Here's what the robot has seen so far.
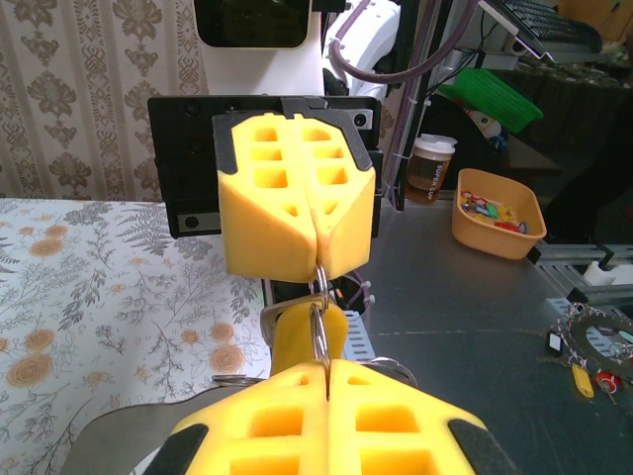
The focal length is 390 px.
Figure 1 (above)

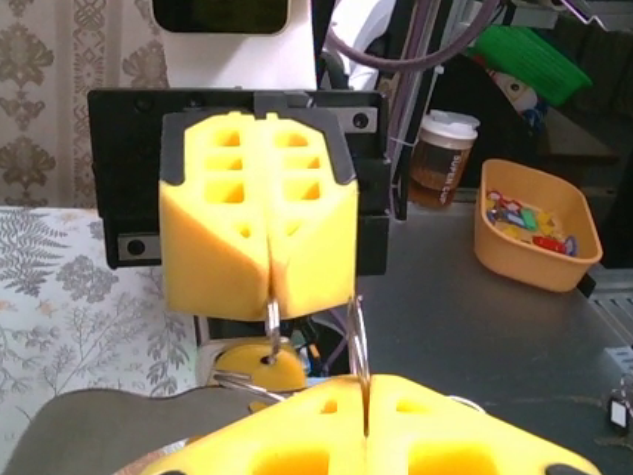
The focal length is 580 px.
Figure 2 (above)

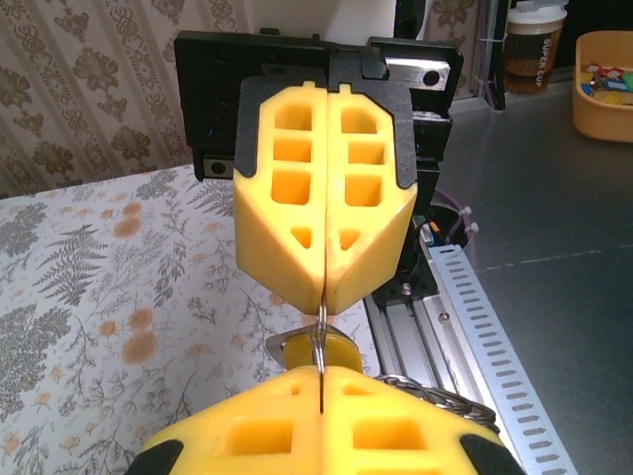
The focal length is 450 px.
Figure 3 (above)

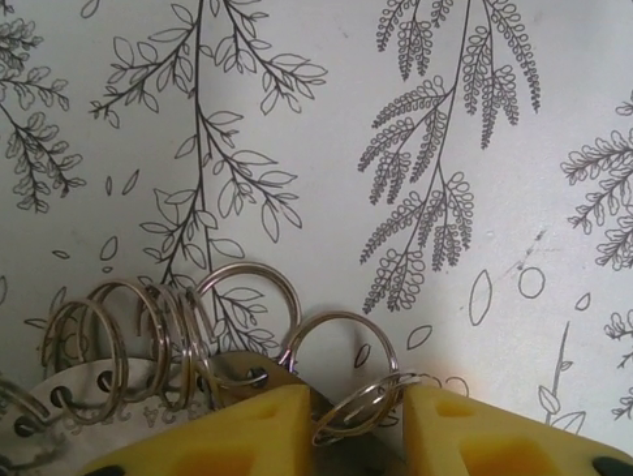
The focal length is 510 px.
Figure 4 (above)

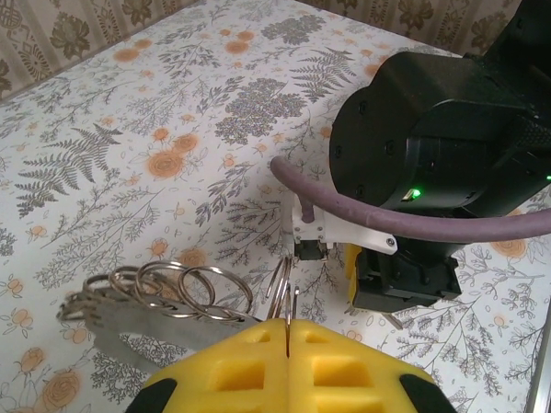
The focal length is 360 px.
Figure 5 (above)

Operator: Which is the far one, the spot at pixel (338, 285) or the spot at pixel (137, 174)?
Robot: The spot at pixel (137, 174)
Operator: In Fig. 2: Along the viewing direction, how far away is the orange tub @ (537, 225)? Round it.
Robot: 88 cm
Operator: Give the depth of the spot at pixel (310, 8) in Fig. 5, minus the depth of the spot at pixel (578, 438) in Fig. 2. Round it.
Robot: 14 cm
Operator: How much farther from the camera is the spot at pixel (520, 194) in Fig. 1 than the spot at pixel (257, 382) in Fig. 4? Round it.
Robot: 75 cm
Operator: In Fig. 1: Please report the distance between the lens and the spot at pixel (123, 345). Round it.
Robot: 45 cm
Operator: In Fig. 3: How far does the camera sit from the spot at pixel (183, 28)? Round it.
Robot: 65 cm
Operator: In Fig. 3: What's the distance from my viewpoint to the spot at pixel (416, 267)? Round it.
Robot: 52 cm
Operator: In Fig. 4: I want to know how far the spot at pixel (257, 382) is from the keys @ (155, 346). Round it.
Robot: 2 cm
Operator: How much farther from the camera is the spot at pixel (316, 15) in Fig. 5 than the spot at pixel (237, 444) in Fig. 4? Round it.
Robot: 61 cm
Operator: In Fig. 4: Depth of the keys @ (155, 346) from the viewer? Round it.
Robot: 10 cm
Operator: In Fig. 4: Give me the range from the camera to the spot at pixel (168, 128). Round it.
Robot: 11 cm
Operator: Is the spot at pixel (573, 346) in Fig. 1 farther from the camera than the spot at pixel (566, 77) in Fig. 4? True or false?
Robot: True
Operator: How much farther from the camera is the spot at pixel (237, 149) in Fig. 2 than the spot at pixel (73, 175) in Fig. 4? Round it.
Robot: 5 cm
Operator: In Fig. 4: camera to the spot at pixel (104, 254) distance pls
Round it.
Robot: 11 cm
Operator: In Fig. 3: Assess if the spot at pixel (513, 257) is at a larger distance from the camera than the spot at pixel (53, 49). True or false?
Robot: False
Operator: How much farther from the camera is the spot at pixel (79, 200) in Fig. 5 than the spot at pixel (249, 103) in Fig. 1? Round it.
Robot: 25 cm
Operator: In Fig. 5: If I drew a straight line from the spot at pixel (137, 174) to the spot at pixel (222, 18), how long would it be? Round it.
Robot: 40 cm
